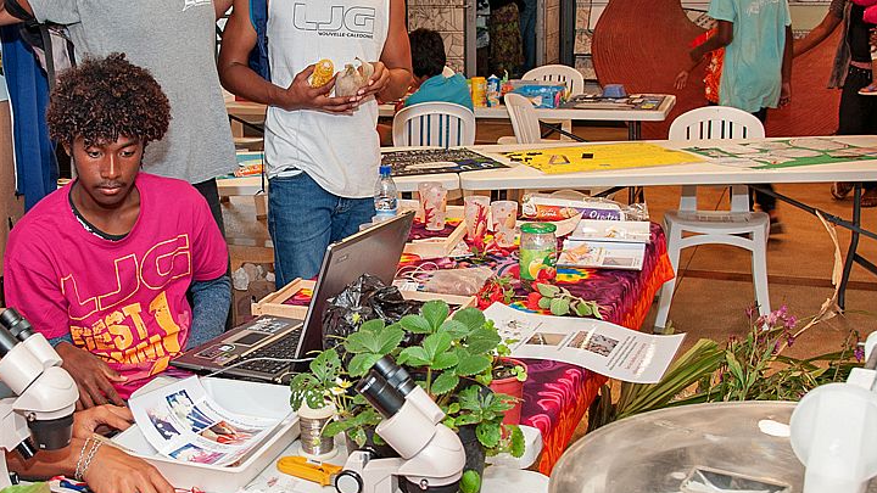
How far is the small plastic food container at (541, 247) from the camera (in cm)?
304.5
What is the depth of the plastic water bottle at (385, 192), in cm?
347.4
